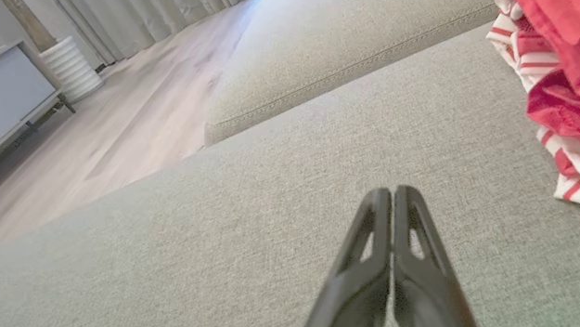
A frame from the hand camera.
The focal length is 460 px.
The picture puts pixel (x=83, y=100) at a depth of 333.9cm.
Between pixel (x=161, y=26) and pixel (x=26, y=53), the object deeper in the scene is pixel (x=161, y=26).
The difference in camera distance, pixel (x=323, y=23) minus pixel (x=174, y=227), is 31.8cm.
When pixel (x=349, y=3) and pixel (x=212, y=289) are compared by distance to the camera, the closer is pixel (x=212, y=289).
Between pixel (x=174, y=227) and pixel (x=212, y=289), the distance is 9.0cm.
The estimated distance from pixel (x=161, y=26) to pixel (x=323, y=23) is 353.1cm.
Pixel (x=26, y=53) and pixel (x=349, y=3) sit about 279.9cm from each other.
